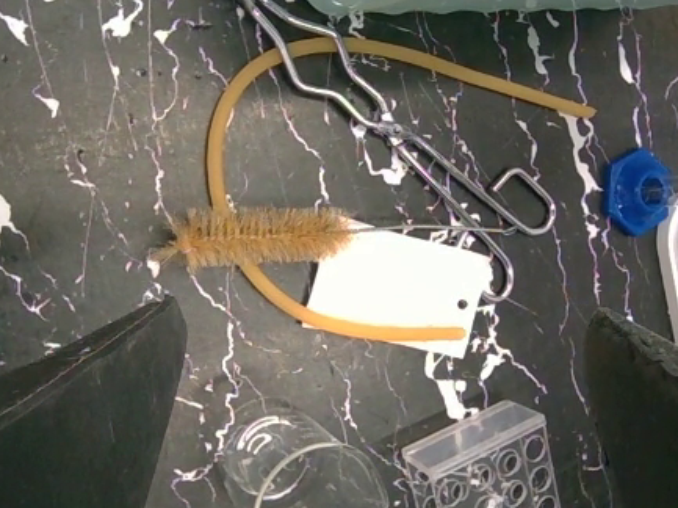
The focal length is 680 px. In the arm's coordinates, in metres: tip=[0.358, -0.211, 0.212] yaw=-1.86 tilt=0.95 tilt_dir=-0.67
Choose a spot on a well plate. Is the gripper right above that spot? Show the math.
Well plate: pixel (489, 504)
Going straight down, the gripper lands at: (203, 268)
Offset right in the image ≈ 0.172 m
Offset up in the image ≈ -0.145 m
Image right, in the arm's axes = (cos(yaw), sin(yaw)) = (cos(-1.86), sin(-1.86)) = (-0.285, -0.958)
Image up, in the arm's axes = (-sin(yaw), cos(yaw)) = (0.958, -0.285)
Move = offset right × image right + offset up × image up = 0.172 × (-0.285, -0.958) + (-0.145) × (0.958, -0.285) = (-0.188, -0.123) m
Target = tip + move = (0.358, -0.211) + (-0.188, -0.123) = (0.170, -0.334) m
Distance to move = √((-0.188)² + (-0.123)²) = 0.225 m
Lined up (within 0.02 m)? 0.225 ≥ 0.02, so no
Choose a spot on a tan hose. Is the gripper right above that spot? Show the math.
Tan hose: pixel (216, 138)
Going straight down, the gripper lands at: (203, 268)
Offset right in the image ≈ 0.010 m
Offset up in the image ≈ 0.059 m
Image right, in the arm's axes = (cos(yaw), sin(yaw)) = (cos(-1.86), sin(-1.86)) = (-0.285, -0.958)
Image up, in the arm's axes = (-sin(yaw), cos(yaw)) = (0.958, -0.285)
Move = offset right × image right + offset up × image up = 0.010 × (-0.285, -0.958) + 0.059 × (0.958, -0.285) = (0.054, -0.026) m
Target = tip + move = (0.358, -0.211) + (0.054, -0.026) = (0.412, -0.237) m
Distance to move = √(0.054² + (-0.026)²) = 0.060 m
Lined up (within 0.02 m)? 0.060 ≥ 0.02, so no
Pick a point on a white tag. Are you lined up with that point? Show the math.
White tag: pixel (395, 292)
Going straight down, the gripper lands at: (203, 268)
Offset right in the image ≈ 0.105 m
Offset up in the image ≈ -0.017 m
Image right, in the arm's axes = (cos(yaw), sin(yaw)) = (cos(-1.86), sin(-1.86)) = (-0.285, -0.958)
Image up, in the arm's axes = (-sin(yaw), cos(yaw)) = (0.958, -0.285)
Move = offset right × image right + offset up × image up = 0.105 × (-0.285, -0.958) + (-0.017) × (0.958, -0.285) = (-0.046, -0.096) m
Target = tip + move = (0.358, -0.211) + (-0.046, -0.096) = (0.312, -0.307) m
Distance to move = √((-0.046)² + (-0.096)²) = 0.106 m
Lined up (within 0.02 m)? 0.106 ≥ 0.02, so no
